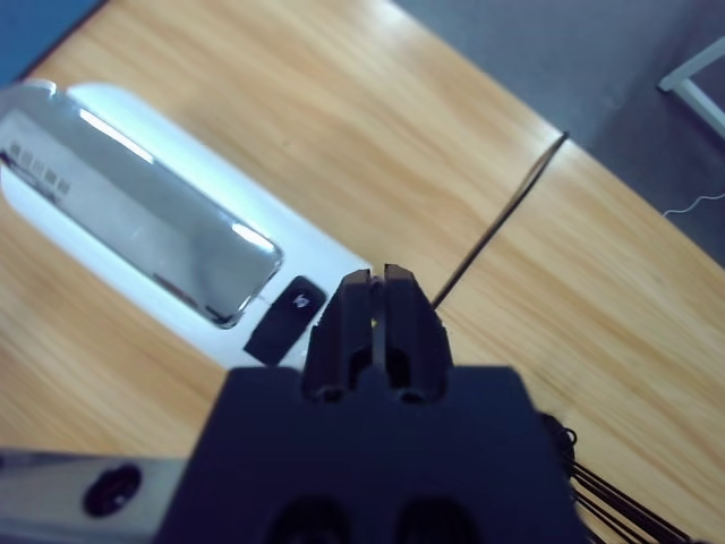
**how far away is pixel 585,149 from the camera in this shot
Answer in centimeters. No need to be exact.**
121 cm.

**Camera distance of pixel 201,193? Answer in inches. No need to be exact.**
7 in.

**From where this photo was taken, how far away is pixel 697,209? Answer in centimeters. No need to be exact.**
124 cm.

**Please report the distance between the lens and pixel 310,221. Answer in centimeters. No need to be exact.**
39 cm.

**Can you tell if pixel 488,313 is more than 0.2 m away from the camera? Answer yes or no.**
Yes.

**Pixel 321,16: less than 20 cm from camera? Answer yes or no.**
No.

